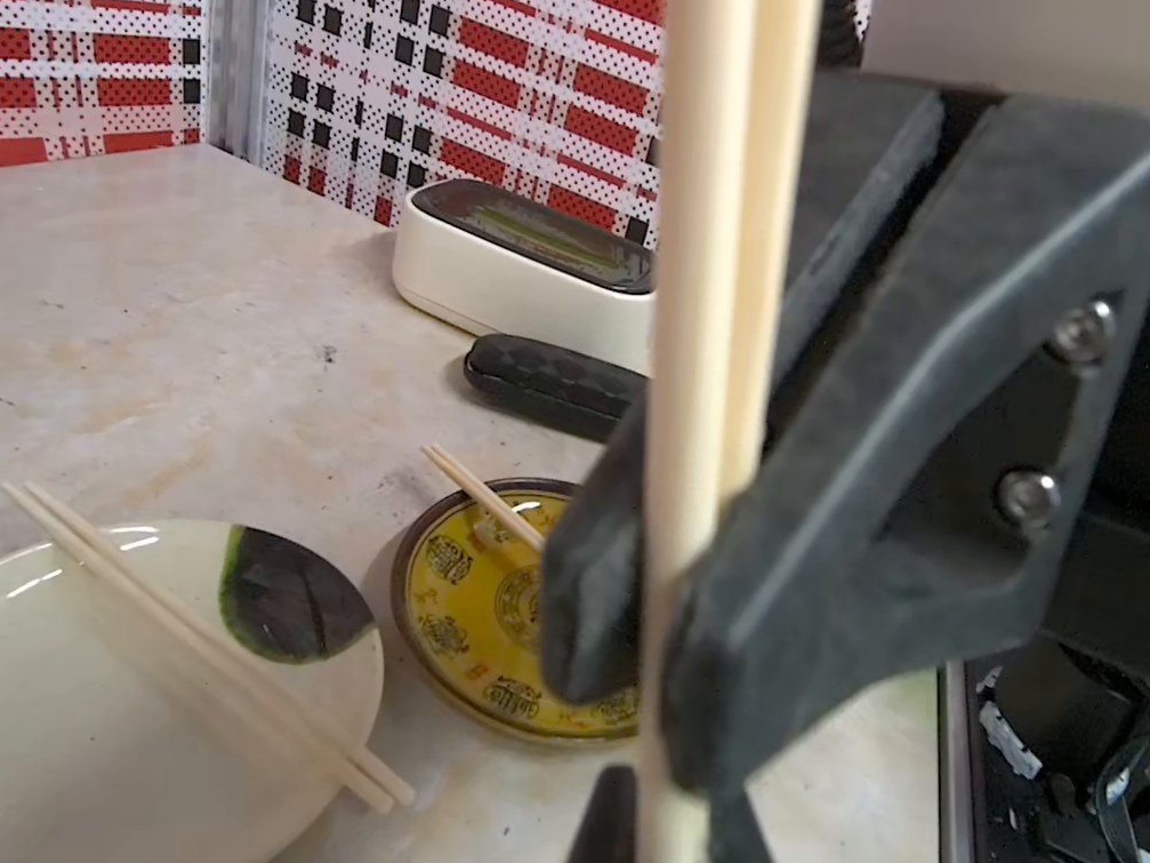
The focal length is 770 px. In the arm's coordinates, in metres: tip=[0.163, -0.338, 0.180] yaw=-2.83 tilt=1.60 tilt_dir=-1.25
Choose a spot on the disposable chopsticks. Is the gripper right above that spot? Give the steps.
Disposable chopsticks: pixel (724, 47)
Where the gripper would land: (662, 805)
Offset right in the image ≈ -0.022 m, ignoring height (the point only appears right of the landing spot because of the viewpoint)
Offset up in the image ≈ -0.015 m, ignoring height (the point only appears above the landing spot because of the viewpoint)
Image right, in the arm's axes = (cos(yaw), sin(yaw)) = (cos(-2.83), sin(-2.83)) = (-0.952, -0.307)
Image up, in the arm's axes = (-sin(yaw), cos(yaw)) = (0.307, -0.952)
Move = offset right × image right + offset up × image up = -0.022 × (-0.952, -0.307) + (-0.015) × (0.307, -0.952) = (0.016, 0.021) m
Target = tip + move = (0.163, -0.338) + (0.016, 0.021) = (0.179, -0.317) m
Length of the move = √(0.016² + 0.021²) = 0.026 m
Lined up (within 0.02 m)? 0.026 ≥ 0.02, so no
